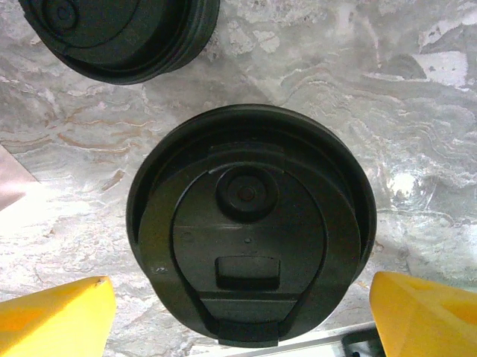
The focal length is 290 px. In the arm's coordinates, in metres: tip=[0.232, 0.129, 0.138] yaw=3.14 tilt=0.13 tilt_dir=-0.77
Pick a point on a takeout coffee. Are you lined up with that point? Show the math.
Takeout coffee: at (250, 223)
Where the gripper would land: (244, 274)
Gap right in the picture ≈ 0.002 m
Gap up in the picture ≈ 0.021 m
Picture right, in the arm's axes = (cos(yaw), sin(yaw)) = (cos(3.14), sin(3.14)) = (-1.000, 0.002)
Picture up, in the arm's axes = (-sin(yaw), cos(yaw)) = (-0.002, -1.000)
Move = gap right × picture right + gap up × picture up = 0.002 × (-1.000, 0.002) + 0.021 × (-0.002, -1.000) = (-0.002, -0.021) m
Goal = tip + move = (0.232, 0.129) + (-0.002, -0.021) = (0.230, 0.108) m
Length of the move = √((-0.002)² + (-0.021)²) = 0.021 m
Lined up (within 0.02 m)? 0.021 ≥ 0.02, so no
